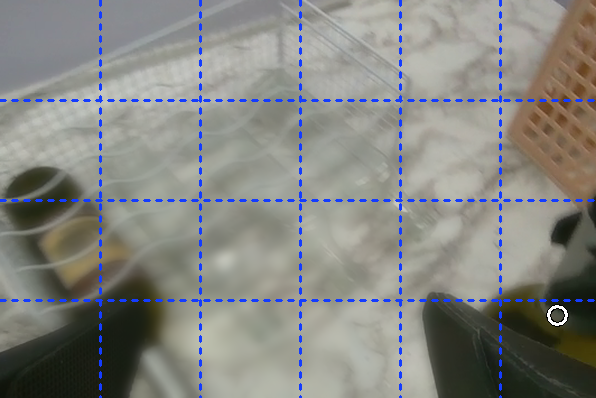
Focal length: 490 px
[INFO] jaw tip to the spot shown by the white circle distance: 118 millimetres
